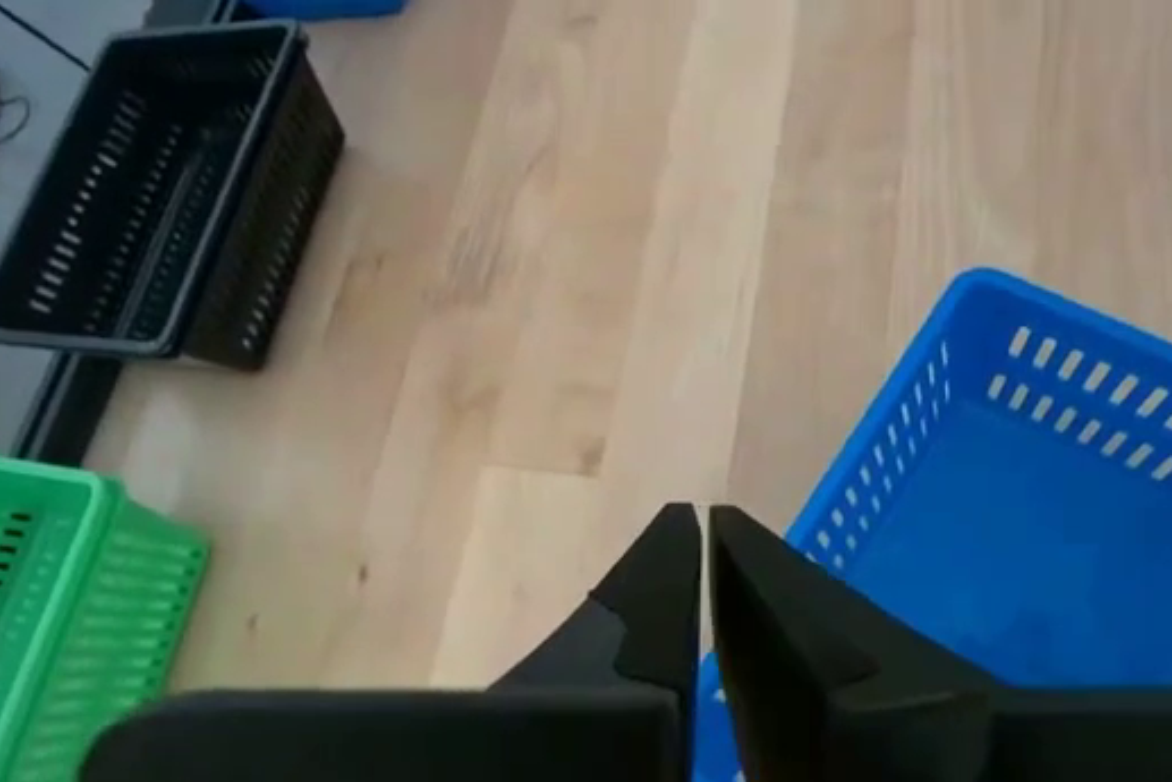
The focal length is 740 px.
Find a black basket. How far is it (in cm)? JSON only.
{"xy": [162, 234], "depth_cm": 35.9}
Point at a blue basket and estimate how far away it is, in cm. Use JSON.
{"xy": [1077, 506], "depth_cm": 21.9}
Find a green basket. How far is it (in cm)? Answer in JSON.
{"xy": [5, 728], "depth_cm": 22.5}
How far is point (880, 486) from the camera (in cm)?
21.4
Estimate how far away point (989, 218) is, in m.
0.26
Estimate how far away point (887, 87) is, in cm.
28.7
